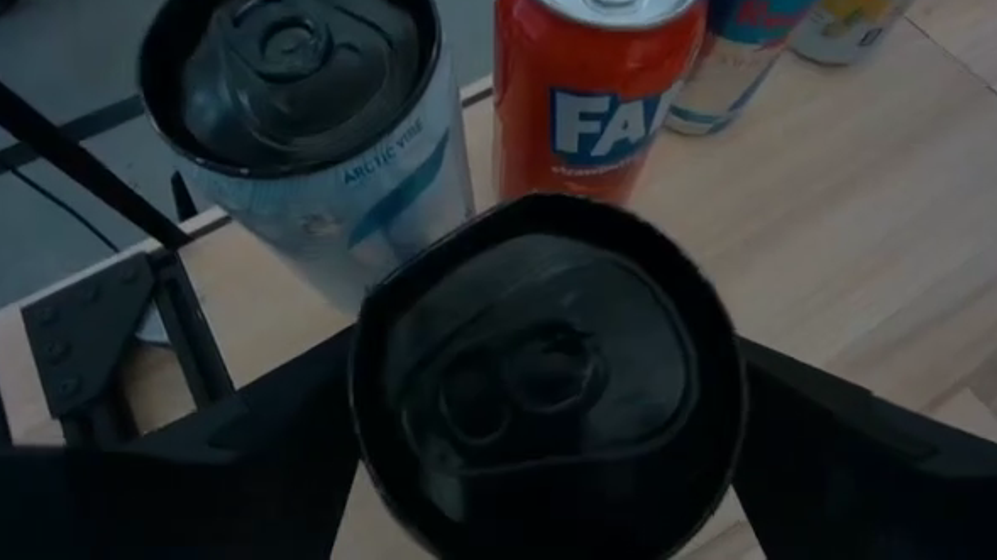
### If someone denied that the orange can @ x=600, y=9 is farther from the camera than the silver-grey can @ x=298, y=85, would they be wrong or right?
wrong

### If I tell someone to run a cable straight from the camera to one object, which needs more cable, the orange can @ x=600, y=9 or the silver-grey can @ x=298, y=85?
the orange can

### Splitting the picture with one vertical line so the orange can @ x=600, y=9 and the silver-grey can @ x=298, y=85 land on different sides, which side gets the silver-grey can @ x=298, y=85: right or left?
left

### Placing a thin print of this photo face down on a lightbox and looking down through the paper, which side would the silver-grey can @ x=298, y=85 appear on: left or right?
right

